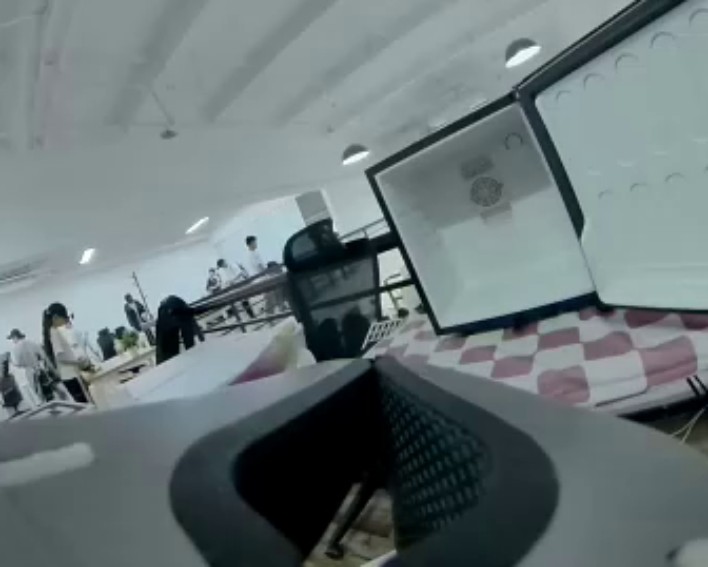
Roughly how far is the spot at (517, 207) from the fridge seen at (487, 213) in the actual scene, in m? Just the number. 0.09
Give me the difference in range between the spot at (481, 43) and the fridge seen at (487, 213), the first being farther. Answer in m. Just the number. 2.77
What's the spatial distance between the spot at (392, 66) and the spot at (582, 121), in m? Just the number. 4.98
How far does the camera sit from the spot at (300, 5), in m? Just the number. 2.81
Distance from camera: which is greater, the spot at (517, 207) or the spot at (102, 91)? spot at (102, 91)
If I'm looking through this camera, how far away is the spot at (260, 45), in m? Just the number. 3.24
